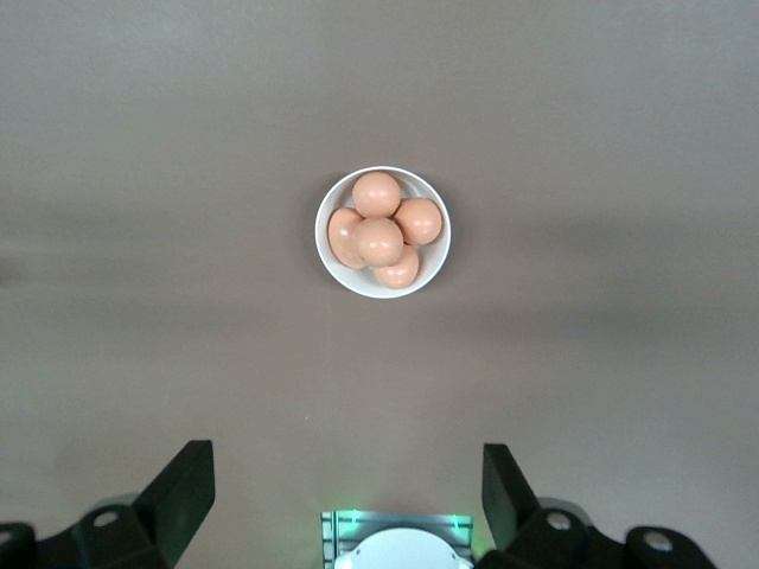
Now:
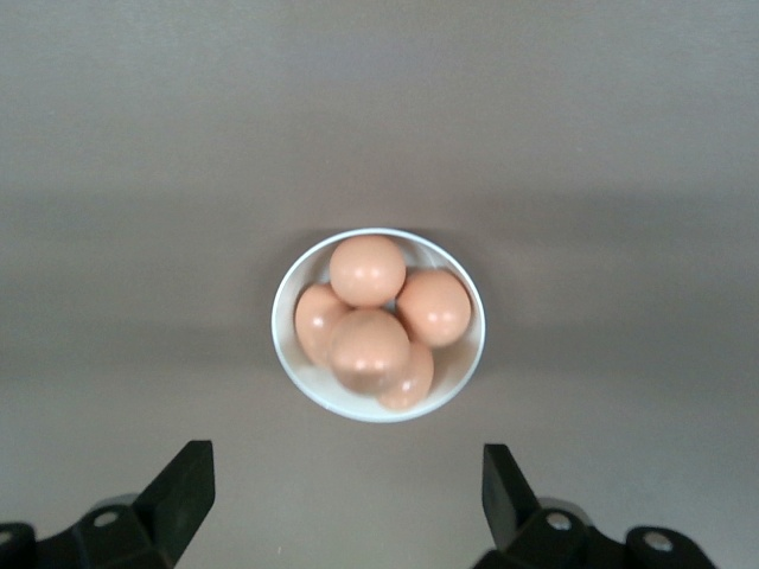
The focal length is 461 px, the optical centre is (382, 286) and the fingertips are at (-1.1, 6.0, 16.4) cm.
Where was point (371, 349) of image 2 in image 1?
[379, 235]
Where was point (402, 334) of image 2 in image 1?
[399, 231]
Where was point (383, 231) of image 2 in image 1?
[388, 168]
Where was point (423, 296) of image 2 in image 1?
[412, 211]
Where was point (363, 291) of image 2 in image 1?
[374, 205]
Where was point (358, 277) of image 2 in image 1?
[372, 196]
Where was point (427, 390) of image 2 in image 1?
[414, 275]
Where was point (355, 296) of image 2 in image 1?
[369, 209]
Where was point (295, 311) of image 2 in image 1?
[328, 225]
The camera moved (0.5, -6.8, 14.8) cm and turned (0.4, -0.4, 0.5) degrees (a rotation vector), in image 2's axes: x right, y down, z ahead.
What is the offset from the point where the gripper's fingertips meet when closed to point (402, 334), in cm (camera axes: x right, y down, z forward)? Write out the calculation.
Same point in image 1: (399, 231)
Lens distortion: small
Without the rotation = (399, 231) rotated by (-0.4, 0.4, -0.5) degrees = (402, 234)
Disparity in y = 234 - 334 = -100 px
Pixels from centre = 234 - 286 = -52 px
Depth = (focal length * move down - pixels from centre * move ahead) / disparity = (461 * (-6.8) - (-52) * 14.8) / (-100) = (-3134.8 - (-769.6)) / (-100) = -2365.2 / (-100) = 23.7 cm
Right of the camera = (x - centre x) * depth / focal length = (402 - 382) * 23.7 / 461 = 1.0 cm
Down from the camera = (y - centre y) * depth / focal length = (334 - 286) * 23.7 / 461 = 2.5 cm
From the fingertips = (right, down, depth) - fingertips = (1.0, 2.5, 23.7) - (-1.1, 6.0, 16.4) = (2.1, -3.5, 7.3) cm
Would closing now pinch that exact spot? no
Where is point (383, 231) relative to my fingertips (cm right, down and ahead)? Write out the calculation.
Same point in image 1: (388, 168)
Lens distortion: small
Without the rotation = (388, 168) rotated by (-0.4, 0.4, -0.5) degrees = (390, 171)
Disparity in y = 171 - 231 = -60 px
Pixels from centre = 171 - 286 = -115 px
Depth = (focal length * move down - pixels from centre * move ahead) / disparity = (461 * (-6.8) - (-115) * 14.8) / (-60) = (-3134.8 - (-1702)) / (-60) = -1432.8 / (-60) = 23.9 cm
Right of the camera = (x - centre x) * depth / focal length = (383 - 382) * 23.9 / 461 = 0.1 cm
Down from the camera = (y - centre y) * depth / focal length = (231 - 286) * 23.9 / 461 = -2.9 cm
From the fingertips = (right, down, depth) - fingertips = (0.1, -2.9, 23.9) - (-1.1, 6.0, 16.4) = (1.2, -8.9, 7.5) cm
Would closing now pinch that exact spot? no
